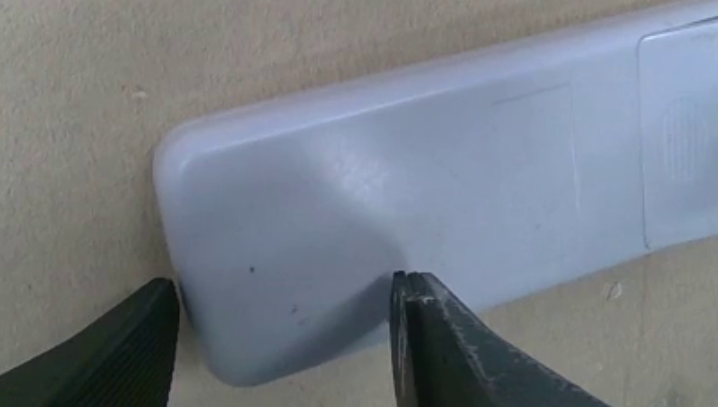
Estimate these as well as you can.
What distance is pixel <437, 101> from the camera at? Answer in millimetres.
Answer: 146 millimetres.
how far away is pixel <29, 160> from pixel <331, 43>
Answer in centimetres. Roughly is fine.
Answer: 6 centimetres.
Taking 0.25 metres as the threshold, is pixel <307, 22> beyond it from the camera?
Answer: Nope.
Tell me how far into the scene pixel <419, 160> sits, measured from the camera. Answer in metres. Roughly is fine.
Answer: 0.15 metres.
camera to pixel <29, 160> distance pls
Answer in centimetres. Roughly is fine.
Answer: 14 centimetres.
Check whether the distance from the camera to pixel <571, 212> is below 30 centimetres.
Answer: Yep.
